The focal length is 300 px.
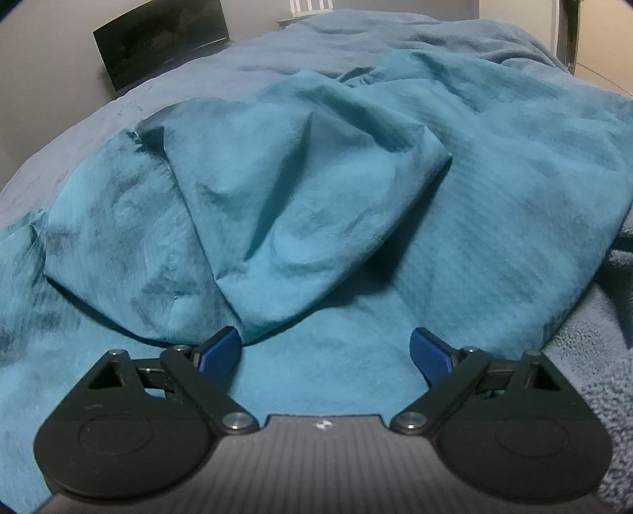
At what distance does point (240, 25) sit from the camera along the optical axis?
4.664ft

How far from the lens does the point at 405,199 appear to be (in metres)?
0.16

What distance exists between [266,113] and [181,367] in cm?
17.8

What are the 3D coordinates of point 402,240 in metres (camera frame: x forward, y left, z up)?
(0.168, -0.048, 0.016)

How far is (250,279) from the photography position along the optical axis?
0.528 feet

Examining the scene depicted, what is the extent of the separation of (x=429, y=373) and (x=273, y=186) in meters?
0.13

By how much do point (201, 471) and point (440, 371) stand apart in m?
0.09

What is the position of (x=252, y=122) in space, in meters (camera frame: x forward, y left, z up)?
(0.186, 0.047, 0.102)

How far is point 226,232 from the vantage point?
16.6 centimetres

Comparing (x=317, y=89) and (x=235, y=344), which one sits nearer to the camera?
(x=235, y=344)

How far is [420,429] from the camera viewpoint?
5.8cm

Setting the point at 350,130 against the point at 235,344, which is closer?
the point at 235,344

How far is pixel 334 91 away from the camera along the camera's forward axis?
19.8cm

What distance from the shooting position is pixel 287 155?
0.17 m

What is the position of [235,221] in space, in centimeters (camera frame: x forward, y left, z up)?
(16.7, 4.9, 2.7)

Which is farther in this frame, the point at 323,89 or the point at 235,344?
the point at 323,89

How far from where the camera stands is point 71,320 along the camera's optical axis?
0.16 m

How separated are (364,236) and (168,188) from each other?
133 millimetres

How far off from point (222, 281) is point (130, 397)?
0.10 meters

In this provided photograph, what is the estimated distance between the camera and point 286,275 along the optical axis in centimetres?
15.9
